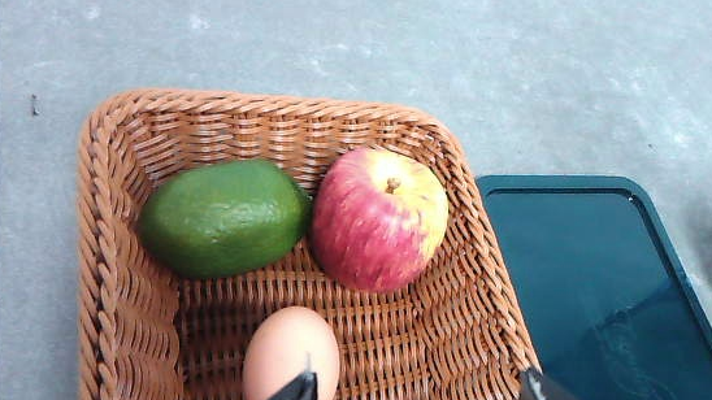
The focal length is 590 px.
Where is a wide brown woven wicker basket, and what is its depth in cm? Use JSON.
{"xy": [435, 351], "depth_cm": 33.1}
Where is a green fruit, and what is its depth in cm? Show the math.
Pixel: (224, 220)
Edge pixels: (141, 239), (308, 198)
Apparent span = √((308 − 141)² + (239 − 198)²) = 172 px
Actual span ≈ 8.1 cm
Distance = focal length × actual span ÷ apparent span = 590 × 8.1 ÷ 172 = 27.8 cm
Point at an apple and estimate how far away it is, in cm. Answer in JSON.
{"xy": [380, 211], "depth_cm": 28.7}
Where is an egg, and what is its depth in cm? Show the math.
Pixel: (294, 343)
Edge pixels: (246, 355), (339, 365)
Apparent span = √((339 − 246)² + (365 − 355)²) = 94 px
Actual span ≈ 4.3 cm
Distance = focal length × actual span ÷ apparent span = 590 × 4.3 ÷ 94 = 27.0 cm
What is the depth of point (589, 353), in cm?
38.5
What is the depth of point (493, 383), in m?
0.30
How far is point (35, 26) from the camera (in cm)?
37.0
